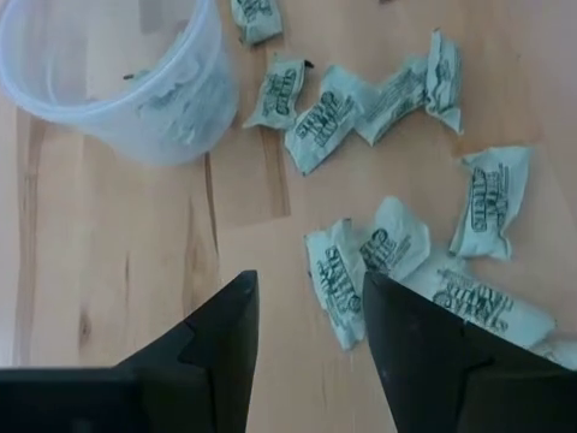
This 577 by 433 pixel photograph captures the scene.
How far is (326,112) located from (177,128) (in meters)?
0.079

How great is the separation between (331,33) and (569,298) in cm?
19.1

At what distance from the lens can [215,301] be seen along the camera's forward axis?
84 millimetres

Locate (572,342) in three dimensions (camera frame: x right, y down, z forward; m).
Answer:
(0.122, 0.054, 0.168)

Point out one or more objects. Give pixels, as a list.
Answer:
- clear cup (118,72)

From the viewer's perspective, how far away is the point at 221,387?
0.063 metres

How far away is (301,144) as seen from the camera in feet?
0.709

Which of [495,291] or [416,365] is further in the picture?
[495,291]

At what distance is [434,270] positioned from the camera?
185 millimetres

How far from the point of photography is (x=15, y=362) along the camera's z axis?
8.54 inches

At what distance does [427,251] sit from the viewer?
186 mm

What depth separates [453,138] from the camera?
207mm

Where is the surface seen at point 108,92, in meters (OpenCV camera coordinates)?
(-0.123, -0.085, 0.262)

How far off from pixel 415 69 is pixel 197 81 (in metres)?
0.121

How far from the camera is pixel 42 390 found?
0.034 metres

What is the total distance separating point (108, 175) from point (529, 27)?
259mm

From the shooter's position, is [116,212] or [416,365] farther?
[116,212]
